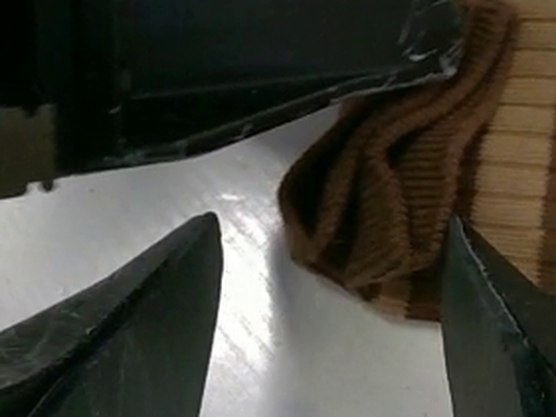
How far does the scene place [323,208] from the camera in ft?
0.481

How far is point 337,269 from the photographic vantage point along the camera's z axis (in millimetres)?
151

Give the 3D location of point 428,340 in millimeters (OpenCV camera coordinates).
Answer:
(32, 28, 164)

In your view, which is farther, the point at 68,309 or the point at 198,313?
the point at 198,313

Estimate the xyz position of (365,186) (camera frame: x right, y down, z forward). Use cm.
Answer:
(1.7, -0.4, 14.6)

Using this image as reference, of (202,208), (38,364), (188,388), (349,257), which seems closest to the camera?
(38,364)

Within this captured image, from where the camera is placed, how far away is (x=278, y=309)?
0.174 meters

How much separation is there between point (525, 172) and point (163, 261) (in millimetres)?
75

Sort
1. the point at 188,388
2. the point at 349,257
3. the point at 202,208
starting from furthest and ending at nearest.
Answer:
the point at 202,208
the point at 349,257
the point at 188,388

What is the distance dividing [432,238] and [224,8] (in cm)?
6.4

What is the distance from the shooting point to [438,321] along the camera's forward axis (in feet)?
0.526

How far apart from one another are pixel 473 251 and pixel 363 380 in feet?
0.189

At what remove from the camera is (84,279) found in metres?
0.186

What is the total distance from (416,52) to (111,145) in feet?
0.213

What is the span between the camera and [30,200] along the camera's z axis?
19.1cm

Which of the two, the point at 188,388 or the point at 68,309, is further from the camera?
the point at 188,388

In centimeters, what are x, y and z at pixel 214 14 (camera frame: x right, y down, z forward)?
(-0.9, -2.7, 10.7)

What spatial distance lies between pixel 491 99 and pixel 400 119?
0.021m

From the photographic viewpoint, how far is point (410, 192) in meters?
0.148

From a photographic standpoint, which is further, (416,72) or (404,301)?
(404,301)

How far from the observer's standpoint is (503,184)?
0.499ft

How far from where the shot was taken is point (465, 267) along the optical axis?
114mm
